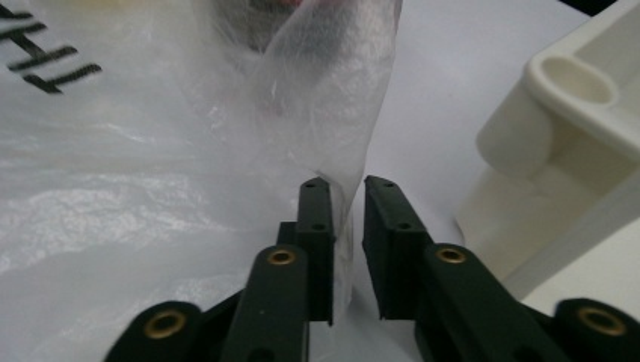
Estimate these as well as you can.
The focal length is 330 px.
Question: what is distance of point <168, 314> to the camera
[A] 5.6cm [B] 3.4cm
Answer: [A] 5.6cm

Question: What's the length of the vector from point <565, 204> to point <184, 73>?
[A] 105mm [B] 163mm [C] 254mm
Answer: [B] 163mm

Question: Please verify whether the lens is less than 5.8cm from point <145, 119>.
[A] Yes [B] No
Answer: [B] No

